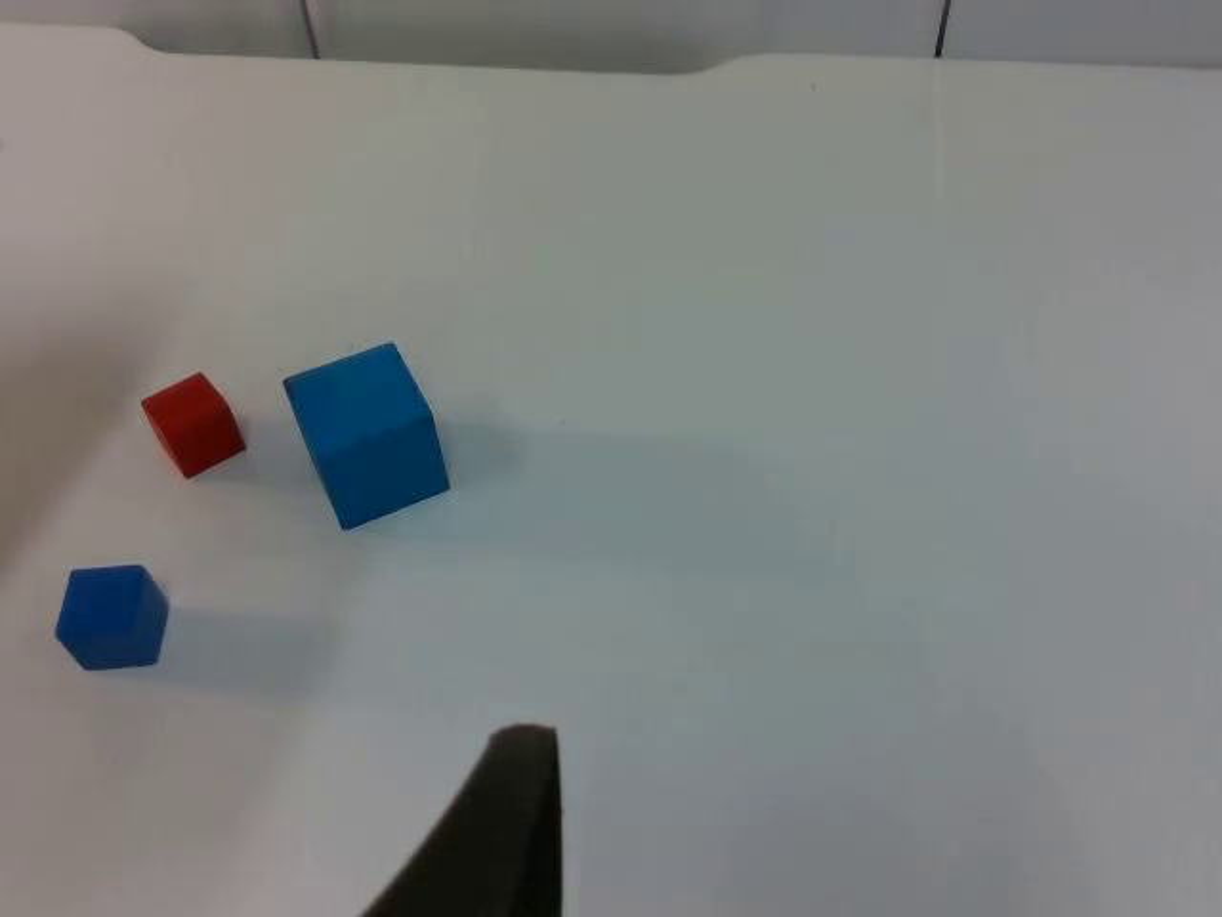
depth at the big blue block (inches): 18.2
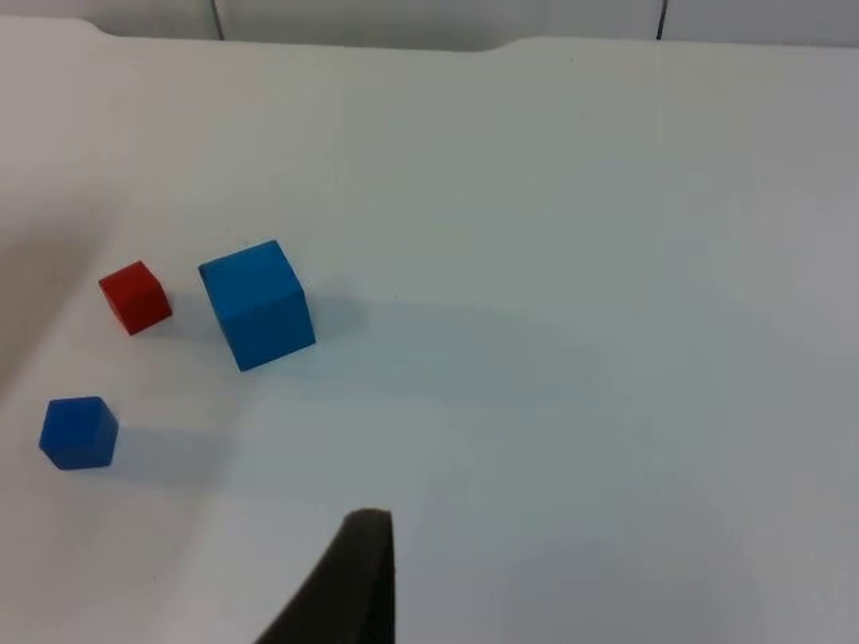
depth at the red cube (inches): 19.7
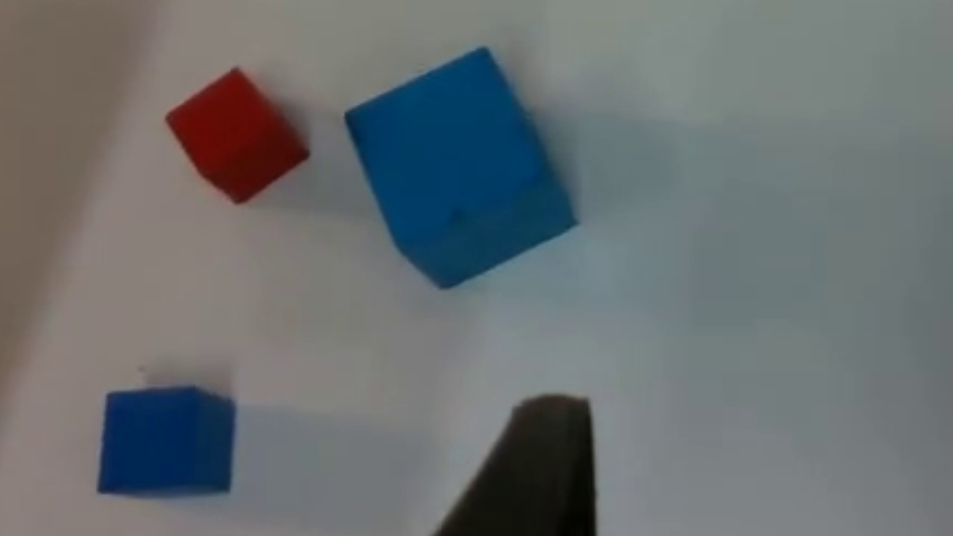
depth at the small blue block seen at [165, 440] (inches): 15.7
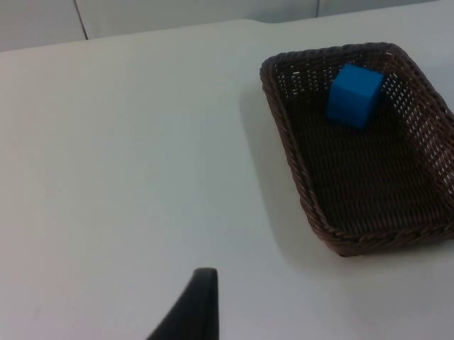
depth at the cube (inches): 20.2
